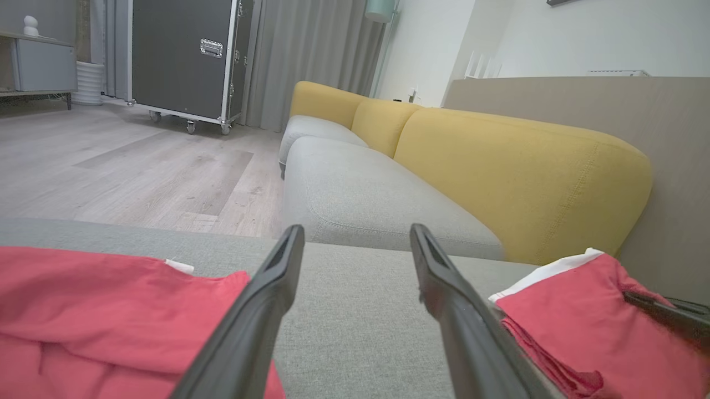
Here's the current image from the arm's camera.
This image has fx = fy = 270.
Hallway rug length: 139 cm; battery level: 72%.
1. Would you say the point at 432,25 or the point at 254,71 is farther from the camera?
the point at 254,71
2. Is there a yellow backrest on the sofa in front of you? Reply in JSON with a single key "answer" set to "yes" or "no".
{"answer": "yes"}
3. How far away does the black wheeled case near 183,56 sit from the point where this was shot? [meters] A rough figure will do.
2.0 metres
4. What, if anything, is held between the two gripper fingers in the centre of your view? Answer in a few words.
Nothing
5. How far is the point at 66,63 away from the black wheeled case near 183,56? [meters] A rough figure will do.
0.8 metres
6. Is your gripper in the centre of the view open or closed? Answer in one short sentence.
The gripper is open.
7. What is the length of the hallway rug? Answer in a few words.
139 cm
